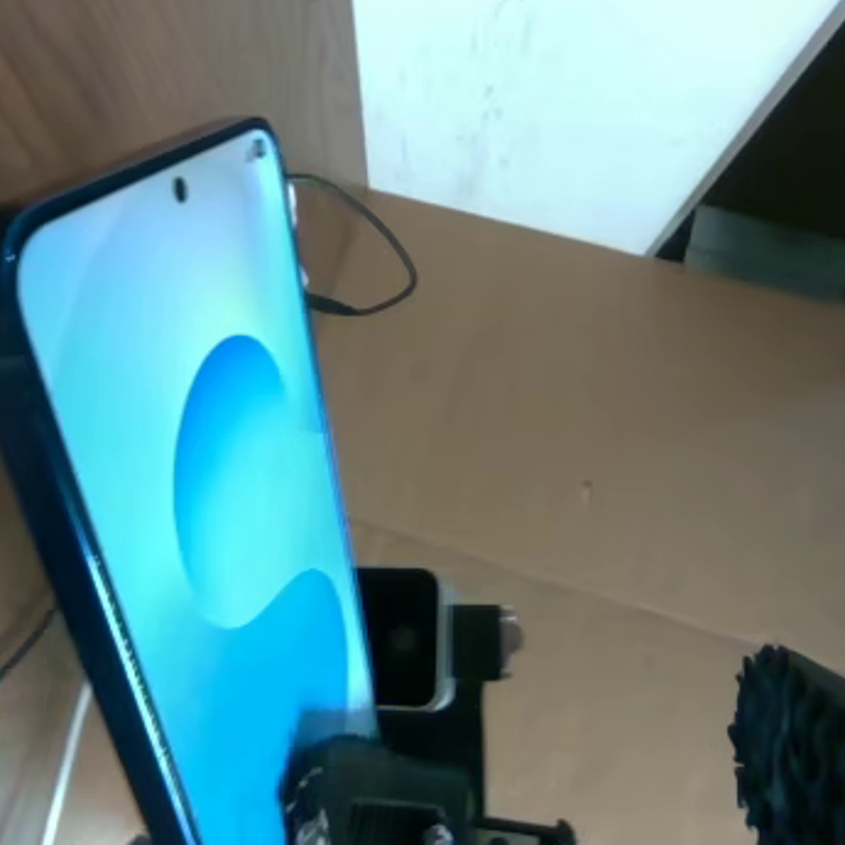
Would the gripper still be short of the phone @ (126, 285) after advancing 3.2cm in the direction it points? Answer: Nope.
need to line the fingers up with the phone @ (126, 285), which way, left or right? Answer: left
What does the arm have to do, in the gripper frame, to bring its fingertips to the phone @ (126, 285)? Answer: 2.6cm to the left, 4.4cm up, 1.7cm forward.
